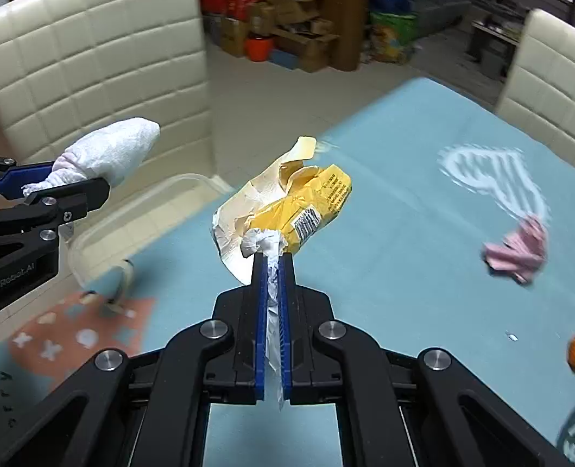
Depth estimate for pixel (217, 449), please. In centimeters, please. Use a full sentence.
From where the picture was taken, pixel (217, 449) is about 18.5 cm away.

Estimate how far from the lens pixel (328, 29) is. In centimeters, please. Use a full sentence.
From the viewpoint of this photo, pixel (328, 29) is 192.3 cm away.

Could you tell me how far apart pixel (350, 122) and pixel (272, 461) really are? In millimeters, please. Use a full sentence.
The distance of pixel (350, 122) from pixel (272, 461) is about 386 mm.

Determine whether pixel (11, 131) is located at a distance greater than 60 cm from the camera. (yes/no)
no

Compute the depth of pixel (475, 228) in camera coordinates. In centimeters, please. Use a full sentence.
In camera coordinates, pixel (475, 228) has a depth of 31.1 cm.

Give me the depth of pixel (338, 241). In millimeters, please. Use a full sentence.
The camera is separated from pixel (338, 241) by 295 mm.

